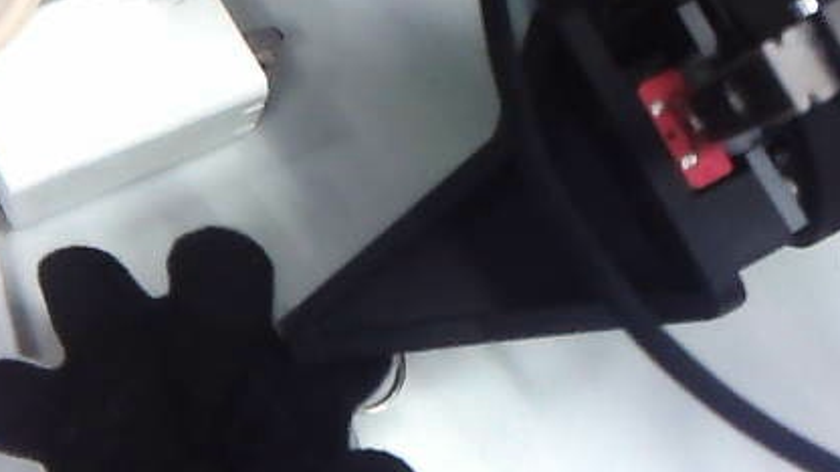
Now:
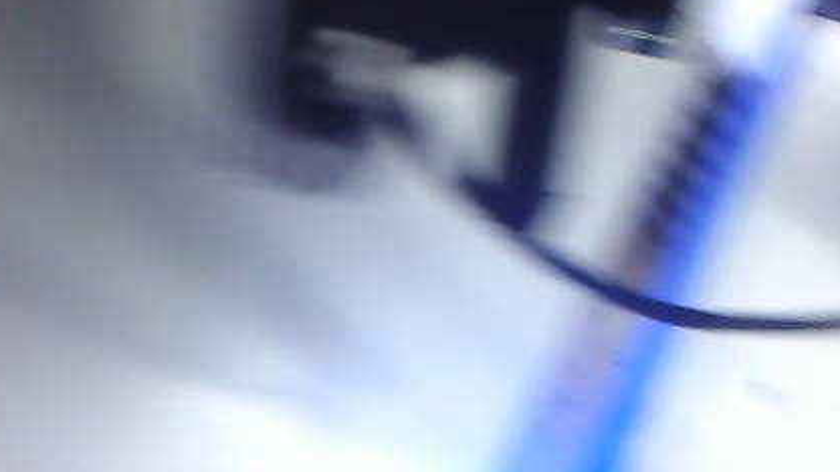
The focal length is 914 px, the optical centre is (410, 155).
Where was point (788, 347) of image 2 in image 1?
out of view
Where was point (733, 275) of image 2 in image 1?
out of view
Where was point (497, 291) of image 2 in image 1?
out of view
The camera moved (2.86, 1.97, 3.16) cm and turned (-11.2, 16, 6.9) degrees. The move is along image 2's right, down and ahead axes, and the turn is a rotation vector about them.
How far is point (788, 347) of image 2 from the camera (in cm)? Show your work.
In image 1: out of view, so can't triangulate
Depth by eye: about 33.5 cm
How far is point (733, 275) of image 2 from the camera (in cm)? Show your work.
In image 1: out of view, so can't triangulate
Depth by eye: about 33.2 cm
